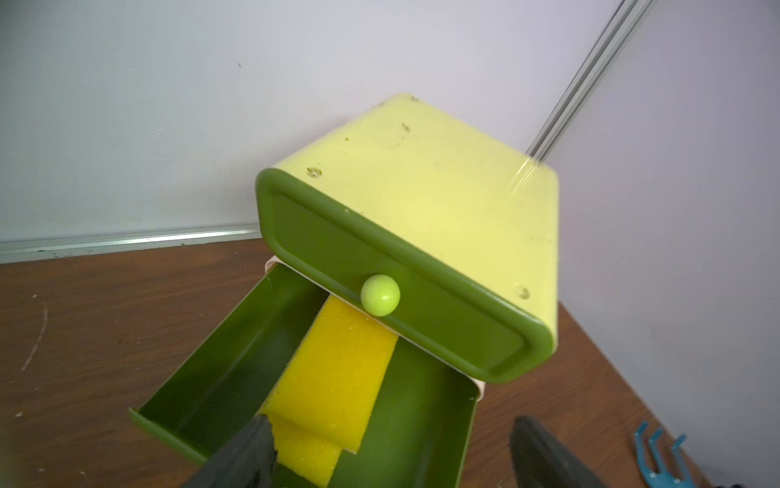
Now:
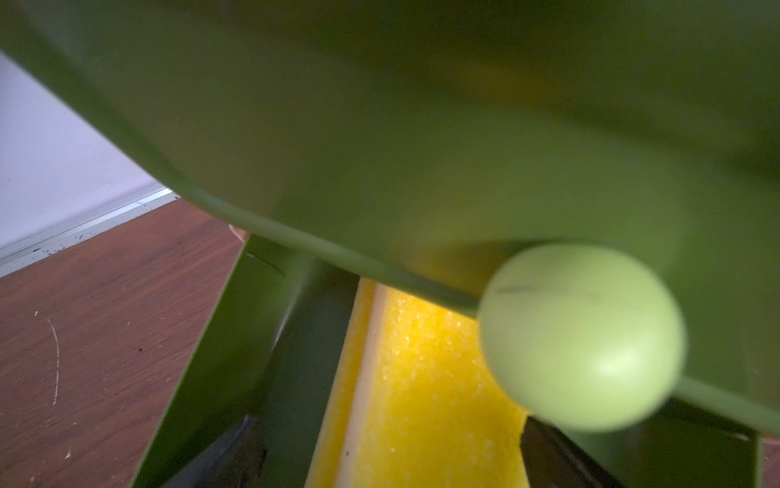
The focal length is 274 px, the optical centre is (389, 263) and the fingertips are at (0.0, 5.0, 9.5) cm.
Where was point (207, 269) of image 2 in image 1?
[195, 296]
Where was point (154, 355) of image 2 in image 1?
[131, 348]
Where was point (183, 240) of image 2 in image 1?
[182, 273]
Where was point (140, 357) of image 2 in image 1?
[118, 347]
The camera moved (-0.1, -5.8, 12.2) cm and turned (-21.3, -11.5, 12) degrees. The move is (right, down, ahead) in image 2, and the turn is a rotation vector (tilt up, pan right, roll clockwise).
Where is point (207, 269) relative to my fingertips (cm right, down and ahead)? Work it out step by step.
Match in image 1: (195, 296)
Lens distortion: small
With the camera's turn undone = (195, 296) rotated by (21.3, 11.5, -12) degrees = (268, 226)
Parallax in x = 268 - 207 = 61 px
Pixels from centre = 268 - 389 = -121 px
Depth = (focal length * move right - pixels from centre * move ahead) / parallax = (274 * (-0.1) - (-121) * 12.2) / 61 = (-27.4 - (-1476.2)) / 61 = 1448.8 / 61 = 23.8 cm
Right of the camera ≈ -15.9 cm
Down from the camera ≈ 0.4 cm
Offset = (right, down, depth) - fingertips = (-15.9, 0.4, 23.8) - (0.0, 5.0, 9.5) = (-15.9, -4.6, 14.3) cm
Would the fingertips close on that exact spot? no
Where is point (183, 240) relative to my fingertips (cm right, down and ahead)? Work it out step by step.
Match in image 1: (182, 273)
Lens distortion: small
With the camera's turn undone = (182, 273) rotated by (21.3, 11.5, -12) degrees = (249, 208)
Parallax in x = 249 - 183 = 66 px
Pixels from centre = 249 - 389 = -140 px
Depth = (focal length * move right - pixels from centre * move ahead) / parallax = (274 * (-0.1) - (-140) * 12.2) / 66 = (-27.4 - (-1708)) / 66 = 1680.6 / 66 = 25.5 cm
Right of the camera = (x - centre x) * depth / focal length = (183 - 389) * 25.5 / 274 = -19.2 cm
Down from the camera = (y - centre y) * depth / focal length = (240 - 263) * 25.5 / 274 = -2.1 cm
Offset = (right, down, depth) - fingertips = (-19.2, -2.1, 25.5) - (0.0, 5.0, 9.5) = (-19.2, -7.1, 16.0) cm
Would the fingertips close on that exact spot? no
